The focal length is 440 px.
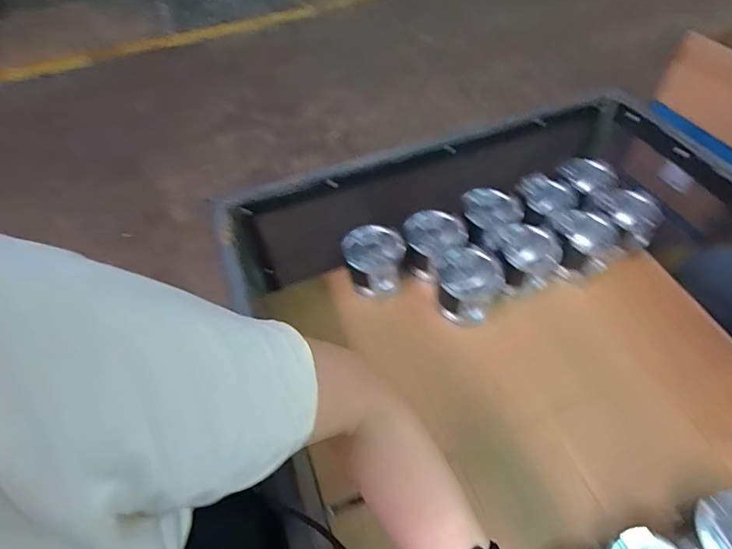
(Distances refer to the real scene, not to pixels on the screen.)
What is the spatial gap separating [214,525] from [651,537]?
1.480 ft

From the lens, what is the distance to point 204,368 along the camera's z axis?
0.630 feet

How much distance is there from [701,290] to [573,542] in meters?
0.56

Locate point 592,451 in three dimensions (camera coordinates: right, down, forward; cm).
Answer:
(31.1, 24.2, 60.7)

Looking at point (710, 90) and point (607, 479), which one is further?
point (710, 90)

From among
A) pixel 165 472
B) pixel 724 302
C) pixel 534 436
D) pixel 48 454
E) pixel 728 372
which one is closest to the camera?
pixel 48 454

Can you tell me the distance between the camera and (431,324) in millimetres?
735

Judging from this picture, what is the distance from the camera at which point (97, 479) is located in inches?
5.98

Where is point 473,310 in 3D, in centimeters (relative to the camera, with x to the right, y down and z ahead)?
(17.1, 5.6, 69.9)

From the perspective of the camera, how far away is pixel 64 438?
141 millimetres

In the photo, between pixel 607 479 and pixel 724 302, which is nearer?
pixel 607 479

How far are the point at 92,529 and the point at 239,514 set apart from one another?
28.7 cm

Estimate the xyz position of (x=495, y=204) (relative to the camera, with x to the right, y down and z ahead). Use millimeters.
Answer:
(239, -129, 802)

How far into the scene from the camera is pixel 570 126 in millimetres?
818

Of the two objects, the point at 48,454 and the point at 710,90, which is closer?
the point at 48,454

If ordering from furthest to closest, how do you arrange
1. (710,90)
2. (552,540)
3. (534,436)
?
(710,90) → (534,436) → (552,540)

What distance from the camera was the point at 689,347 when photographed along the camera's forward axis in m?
0.72

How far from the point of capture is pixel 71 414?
14.2 centimetres

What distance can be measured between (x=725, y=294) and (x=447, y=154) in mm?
585

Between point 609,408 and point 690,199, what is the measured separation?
1.10 m

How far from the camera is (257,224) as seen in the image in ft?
2.25

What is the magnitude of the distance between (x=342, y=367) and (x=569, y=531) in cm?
43.4

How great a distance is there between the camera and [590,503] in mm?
574
